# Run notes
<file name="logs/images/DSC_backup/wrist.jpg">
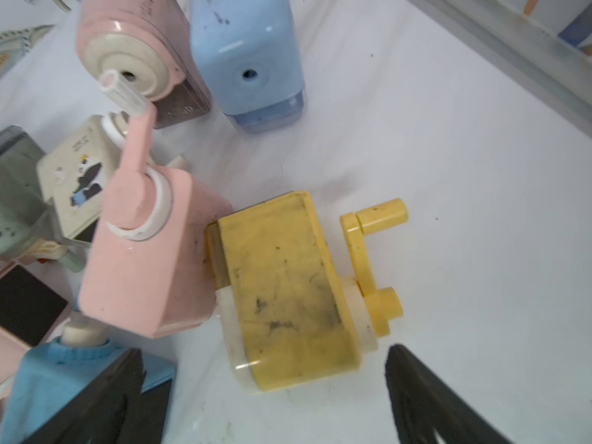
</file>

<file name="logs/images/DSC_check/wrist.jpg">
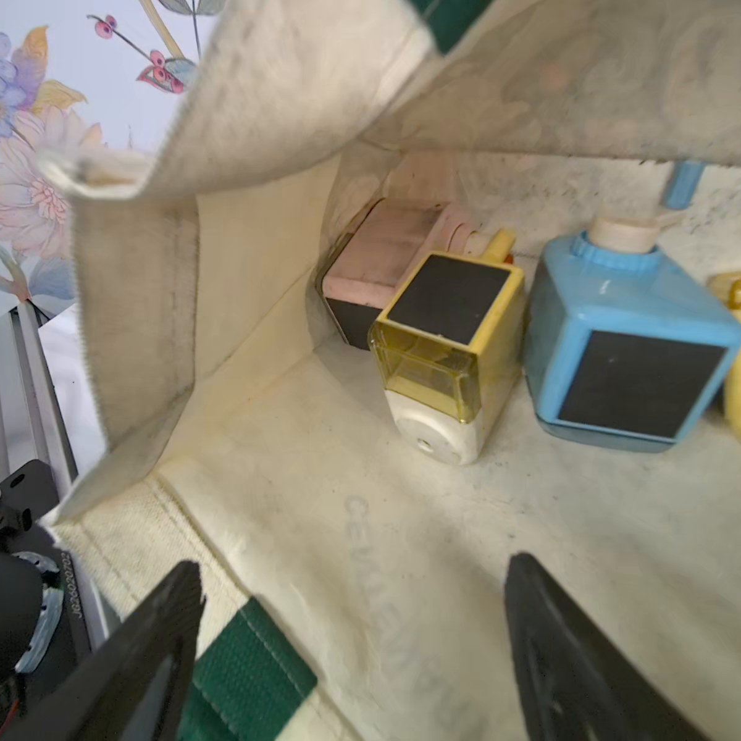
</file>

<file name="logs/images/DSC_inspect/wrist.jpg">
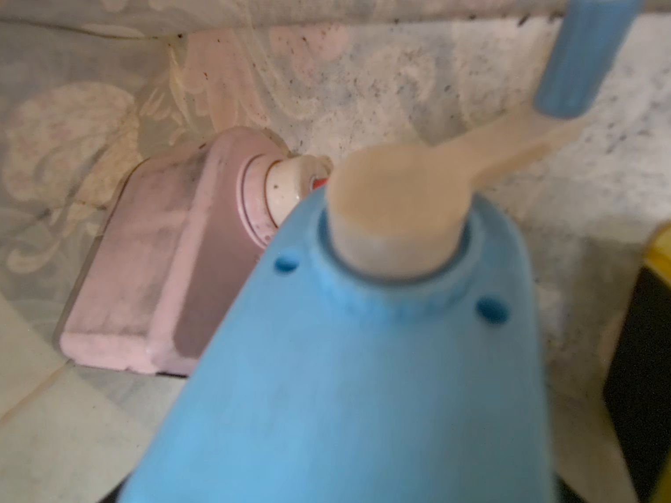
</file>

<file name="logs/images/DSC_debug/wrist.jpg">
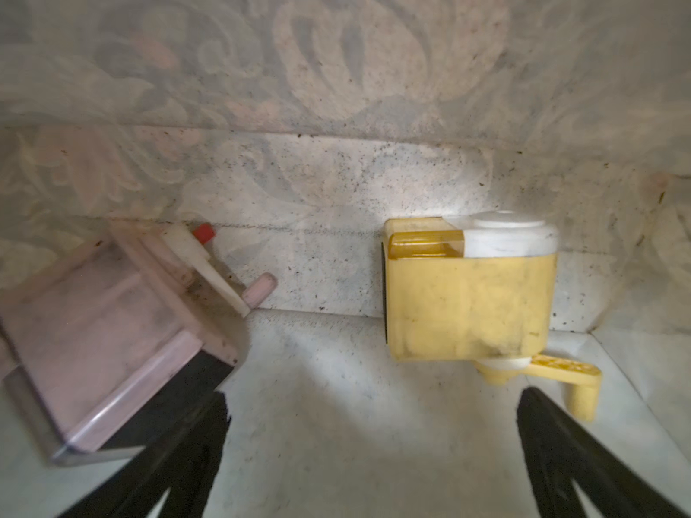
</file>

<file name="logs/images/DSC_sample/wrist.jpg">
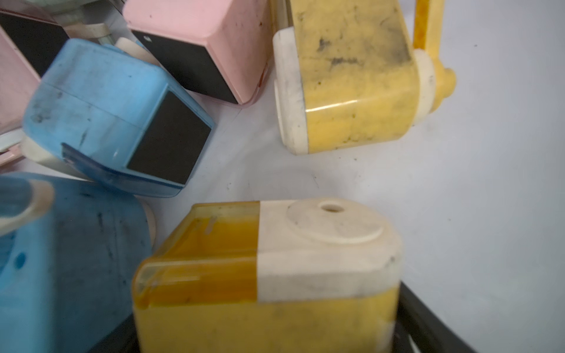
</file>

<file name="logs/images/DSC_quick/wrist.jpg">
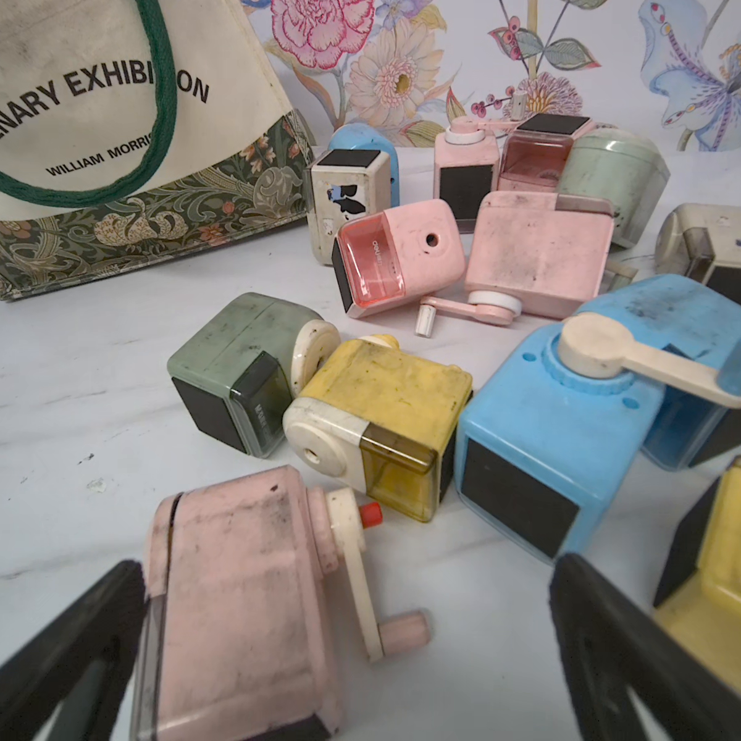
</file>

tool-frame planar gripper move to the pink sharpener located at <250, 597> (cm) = 3.0 left, 3.9 down
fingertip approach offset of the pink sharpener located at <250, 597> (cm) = 2.6
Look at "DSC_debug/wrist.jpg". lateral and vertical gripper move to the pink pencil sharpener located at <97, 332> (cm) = 10.9 left, 0.8 up
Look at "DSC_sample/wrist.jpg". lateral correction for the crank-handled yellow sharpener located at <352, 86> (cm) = 3.1 right
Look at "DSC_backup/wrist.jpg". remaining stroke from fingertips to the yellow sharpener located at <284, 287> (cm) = 2.9
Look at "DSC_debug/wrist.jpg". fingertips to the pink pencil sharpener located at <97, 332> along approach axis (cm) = 2.6
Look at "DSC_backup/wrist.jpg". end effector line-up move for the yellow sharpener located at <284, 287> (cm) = 1.0 right, 1.1 up
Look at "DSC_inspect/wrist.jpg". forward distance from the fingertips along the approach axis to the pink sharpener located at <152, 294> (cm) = 1.0
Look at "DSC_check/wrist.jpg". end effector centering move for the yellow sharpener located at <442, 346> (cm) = 3.7 right, 1.6 up
